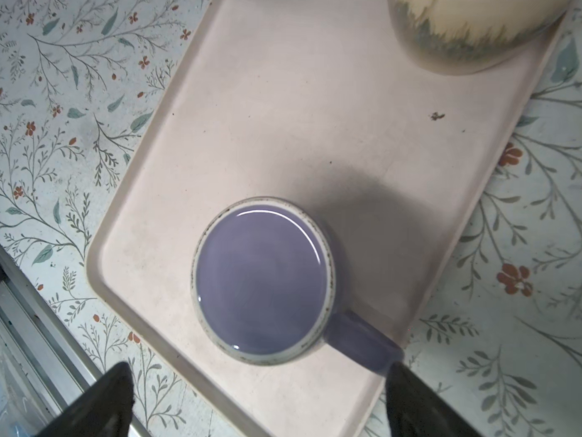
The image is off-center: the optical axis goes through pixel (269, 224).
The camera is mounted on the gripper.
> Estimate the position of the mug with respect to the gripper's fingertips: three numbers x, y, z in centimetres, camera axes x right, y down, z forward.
[0.3, -2.1, 3.4]
